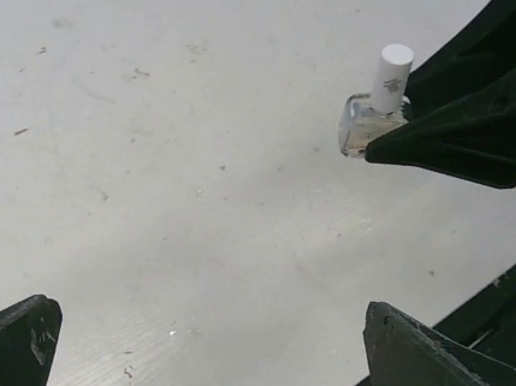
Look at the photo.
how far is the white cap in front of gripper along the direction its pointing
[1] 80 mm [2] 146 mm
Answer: 2
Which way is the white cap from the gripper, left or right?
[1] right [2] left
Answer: 1
